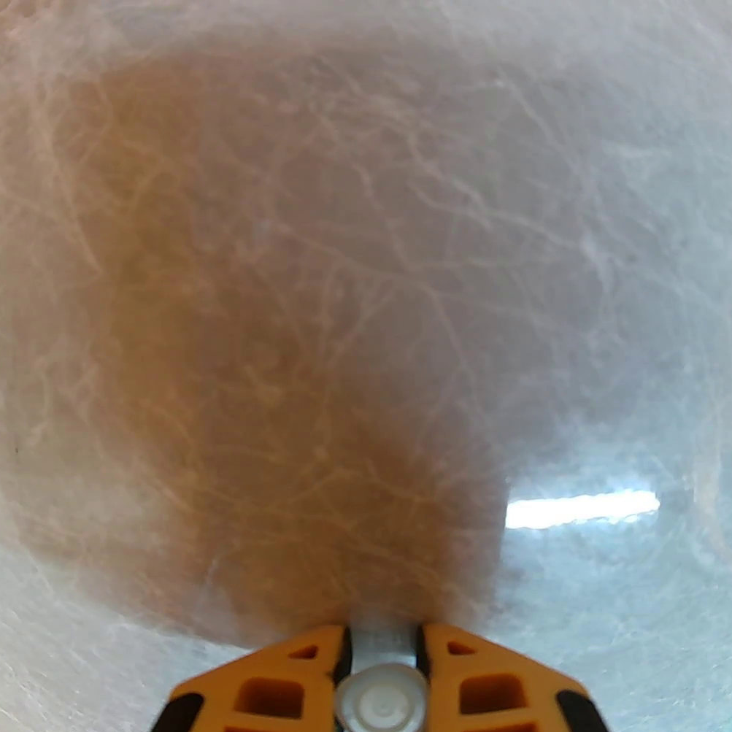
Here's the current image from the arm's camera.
claw tip to the translucent cap near [379, 701] distance	28 millimeters
